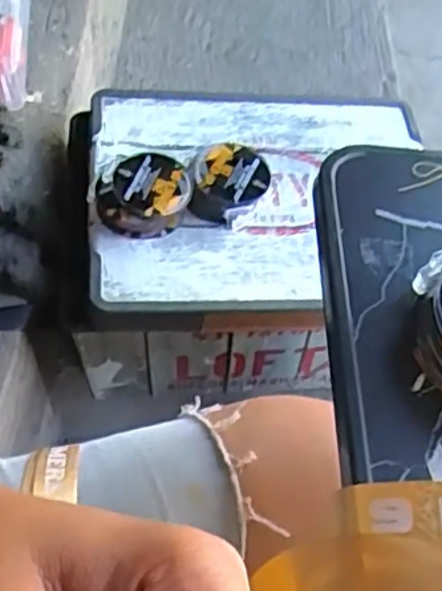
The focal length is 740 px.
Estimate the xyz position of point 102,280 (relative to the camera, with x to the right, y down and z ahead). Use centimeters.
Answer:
(-10.9, -1.4, 68.1)

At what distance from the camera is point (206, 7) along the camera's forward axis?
121.8cm

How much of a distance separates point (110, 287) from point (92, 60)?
0.427 meters

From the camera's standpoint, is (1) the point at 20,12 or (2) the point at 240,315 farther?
(1) the point at 20,12

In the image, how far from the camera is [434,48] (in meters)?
1.526

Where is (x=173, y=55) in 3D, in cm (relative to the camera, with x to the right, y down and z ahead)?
(-7.5, -37.4, 114.3)

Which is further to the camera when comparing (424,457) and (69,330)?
(69,330)

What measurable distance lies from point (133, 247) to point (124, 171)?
7.2 centimetres

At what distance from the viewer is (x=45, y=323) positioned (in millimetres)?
693

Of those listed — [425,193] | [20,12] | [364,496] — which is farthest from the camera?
[20,12]

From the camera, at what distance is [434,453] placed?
30.4cm

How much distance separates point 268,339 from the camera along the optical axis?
2.433 ft

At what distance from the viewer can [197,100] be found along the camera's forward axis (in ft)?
2.670

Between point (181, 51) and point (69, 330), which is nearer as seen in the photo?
point (69, 330)

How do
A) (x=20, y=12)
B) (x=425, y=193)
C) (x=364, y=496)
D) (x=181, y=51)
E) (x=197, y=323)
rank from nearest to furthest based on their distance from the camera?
(x=364, y=496), (x=425, y=193), (x=197, y=323), (x=20, y=12), (x=181, y=51)

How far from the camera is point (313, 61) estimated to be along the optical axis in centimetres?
116.9

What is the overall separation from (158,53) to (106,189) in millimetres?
518

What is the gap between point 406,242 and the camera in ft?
1.197

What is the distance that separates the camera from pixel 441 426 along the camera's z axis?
31.0cm

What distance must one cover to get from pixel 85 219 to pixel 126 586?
606 mm

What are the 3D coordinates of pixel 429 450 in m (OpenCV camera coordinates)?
(0.084, 0.062, 0.304)

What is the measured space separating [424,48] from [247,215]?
972 millimetres

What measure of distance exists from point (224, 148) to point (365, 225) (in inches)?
14.81
